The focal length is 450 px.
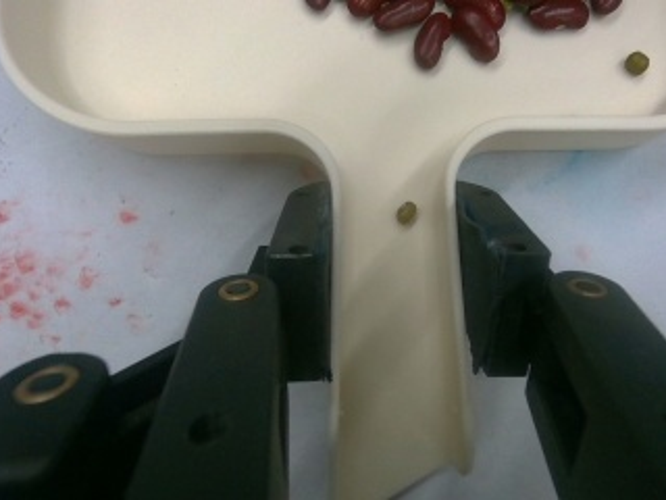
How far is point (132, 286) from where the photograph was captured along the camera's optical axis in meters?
0.11

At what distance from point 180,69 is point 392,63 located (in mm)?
51

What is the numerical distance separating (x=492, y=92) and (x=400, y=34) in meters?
0.03

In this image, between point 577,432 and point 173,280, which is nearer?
point 577,432

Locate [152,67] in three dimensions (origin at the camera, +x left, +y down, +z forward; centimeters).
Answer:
(4.3, -4.4, 11.2)

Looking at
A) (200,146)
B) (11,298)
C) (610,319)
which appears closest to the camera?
(610,319)

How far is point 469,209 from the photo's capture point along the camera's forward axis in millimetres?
77

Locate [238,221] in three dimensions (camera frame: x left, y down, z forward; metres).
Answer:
(0.023, -0.007, 0.114)

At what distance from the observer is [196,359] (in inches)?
1.92

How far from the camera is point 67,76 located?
109 millimetres

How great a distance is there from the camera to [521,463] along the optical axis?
100mm

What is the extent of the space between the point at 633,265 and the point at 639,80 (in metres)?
0.04

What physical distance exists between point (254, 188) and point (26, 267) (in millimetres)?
60

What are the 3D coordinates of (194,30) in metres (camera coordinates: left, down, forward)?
(0.034, -0.054, 0.113)

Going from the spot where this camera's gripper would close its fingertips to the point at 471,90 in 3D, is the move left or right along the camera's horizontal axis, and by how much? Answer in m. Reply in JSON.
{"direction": "right", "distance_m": 0.020}

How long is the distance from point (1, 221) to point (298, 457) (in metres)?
0.10

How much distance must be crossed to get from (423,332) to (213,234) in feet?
0.19

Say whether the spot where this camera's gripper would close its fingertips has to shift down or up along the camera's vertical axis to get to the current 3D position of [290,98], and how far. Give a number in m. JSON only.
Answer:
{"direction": "up", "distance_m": 0.031}

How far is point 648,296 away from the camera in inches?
4.05

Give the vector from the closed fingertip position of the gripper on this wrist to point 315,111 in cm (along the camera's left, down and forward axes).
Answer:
(1.7, -2.8, 0.0)

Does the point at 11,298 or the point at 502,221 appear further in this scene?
the point at 11,298

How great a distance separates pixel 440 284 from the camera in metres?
0.09

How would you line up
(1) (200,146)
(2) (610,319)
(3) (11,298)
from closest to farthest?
(2) (610,319), (1) (200,146), (3) (11,298)

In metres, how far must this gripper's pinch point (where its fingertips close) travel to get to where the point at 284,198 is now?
0.03

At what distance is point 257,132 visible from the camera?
0.09 m

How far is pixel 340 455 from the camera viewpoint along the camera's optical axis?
91mm

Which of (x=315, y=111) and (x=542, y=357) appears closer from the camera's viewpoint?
(x=542, y=357)
